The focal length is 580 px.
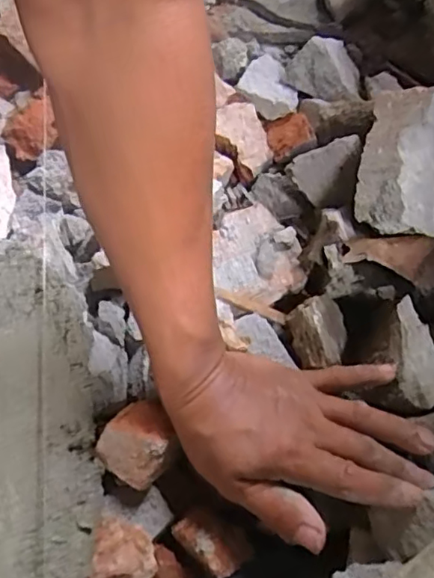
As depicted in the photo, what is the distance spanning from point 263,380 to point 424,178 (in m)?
0.18

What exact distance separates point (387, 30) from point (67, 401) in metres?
0.49

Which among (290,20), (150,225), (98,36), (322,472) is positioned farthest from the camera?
(290,20)

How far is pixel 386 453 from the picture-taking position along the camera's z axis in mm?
343

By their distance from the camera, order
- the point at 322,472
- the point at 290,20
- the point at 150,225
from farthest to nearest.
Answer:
the point at 290,20 → the point at 322,472 → the point at 150,225

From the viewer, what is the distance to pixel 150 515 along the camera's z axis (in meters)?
0.38

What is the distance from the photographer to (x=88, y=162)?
275mm

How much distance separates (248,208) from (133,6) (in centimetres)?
25.4

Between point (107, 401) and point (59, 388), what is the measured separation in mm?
40

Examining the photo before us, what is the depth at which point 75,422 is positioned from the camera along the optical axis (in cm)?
37.1

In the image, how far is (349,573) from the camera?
0.33m

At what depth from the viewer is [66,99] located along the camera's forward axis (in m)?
0.26

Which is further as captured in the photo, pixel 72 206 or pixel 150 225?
pixel 72 206

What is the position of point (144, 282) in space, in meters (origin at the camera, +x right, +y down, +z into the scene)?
(-0.039, -0.004, 0.311)

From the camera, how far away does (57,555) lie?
1.104 ft

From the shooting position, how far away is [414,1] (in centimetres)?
56.5

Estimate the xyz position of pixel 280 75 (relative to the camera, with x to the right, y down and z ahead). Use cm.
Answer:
(6.0, -20.2, 53.6)

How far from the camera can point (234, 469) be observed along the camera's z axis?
333 mm

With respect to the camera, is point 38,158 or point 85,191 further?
point 38,158

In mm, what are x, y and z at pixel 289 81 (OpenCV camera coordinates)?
(67, -192, 524)

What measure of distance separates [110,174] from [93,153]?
0.043ft
